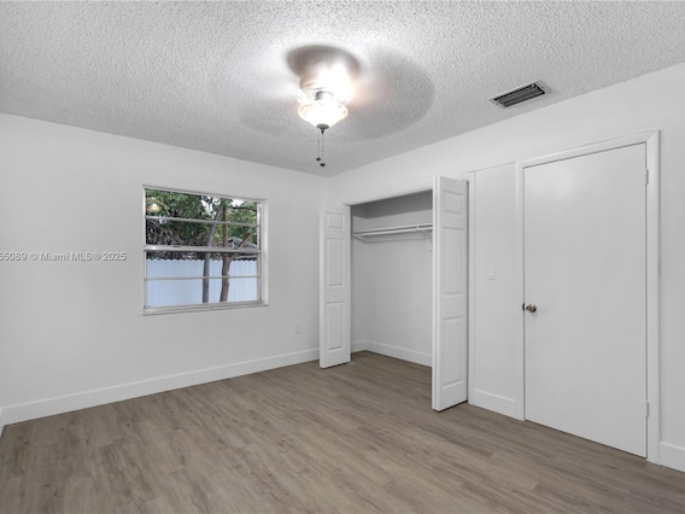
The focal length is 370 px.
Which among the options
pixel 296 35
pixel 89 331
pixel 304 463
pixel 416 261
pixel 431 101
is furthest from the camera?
pixel 416 261

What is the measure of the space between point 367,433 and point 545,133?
9.47 ft

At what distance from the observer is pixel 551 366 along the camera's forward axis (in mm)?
3000

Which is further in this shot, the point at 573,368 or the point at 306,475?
the point at 573,368

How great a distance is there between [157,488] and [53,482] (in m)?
0.68

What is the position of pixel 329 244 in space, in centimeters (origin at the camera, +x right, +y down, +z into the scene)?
(-16, -17, 489)

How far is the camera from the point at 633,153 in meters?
2.57

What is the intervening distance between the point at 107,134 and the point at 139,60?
167cm

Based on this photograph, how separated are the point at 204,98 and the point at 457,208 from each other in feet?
7.97

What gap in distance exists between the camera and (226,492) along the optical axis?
2242mm

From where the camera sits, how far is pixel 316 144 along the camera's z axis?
4132mm

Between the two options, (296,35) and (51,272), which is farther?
(51,272)

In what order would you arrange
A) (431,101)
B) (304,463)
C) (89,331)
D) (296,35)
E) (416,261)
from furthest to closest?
1. (416,261)
2. (89,331)
3. (431,101)
4. (304,463)
5. (296,35)

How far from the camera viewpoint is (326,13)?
1948 mm

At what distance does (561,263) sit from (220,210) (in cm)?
375

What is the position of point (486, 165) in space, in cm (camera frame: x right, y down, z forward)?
(138, -87, 350)

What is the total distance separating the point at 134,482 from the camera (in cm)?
237

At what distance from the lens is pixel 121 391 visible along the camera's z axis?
3788mm

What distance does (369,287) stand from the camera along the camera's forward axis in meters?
5.79

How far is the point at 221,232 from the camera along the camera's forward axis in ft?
15.3

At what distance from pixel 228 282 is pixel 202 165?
56.4 inches

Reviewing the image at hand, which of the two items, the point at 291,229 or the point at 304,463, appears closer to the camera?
the point at 304,463

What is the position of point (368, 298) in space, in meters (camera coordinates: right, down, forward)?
(0.41, 0.65, 5.82)
